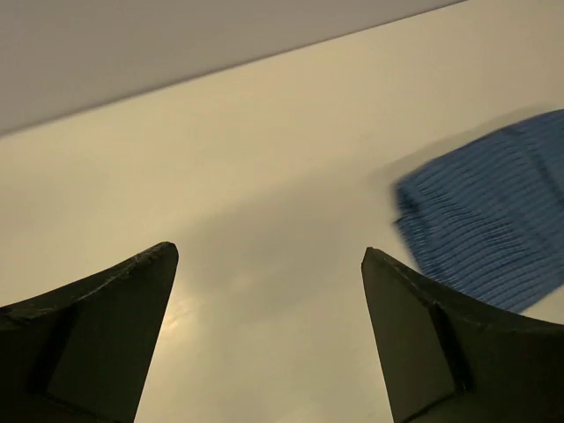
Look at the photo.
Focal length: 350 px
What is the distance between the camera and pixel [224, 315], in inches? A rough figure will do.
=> 15 in
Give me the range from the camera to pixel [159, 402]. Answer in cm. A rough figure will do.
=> 36 cm
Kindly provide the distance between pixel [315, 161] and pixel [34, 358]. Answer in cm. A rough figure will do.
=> 39 cm
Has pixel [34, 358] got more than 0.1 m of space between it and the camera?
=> nope
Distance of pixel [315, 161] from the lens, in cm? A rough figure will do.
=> 44 cm
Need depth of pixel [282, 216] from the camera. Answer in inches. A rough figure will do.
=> 16 in
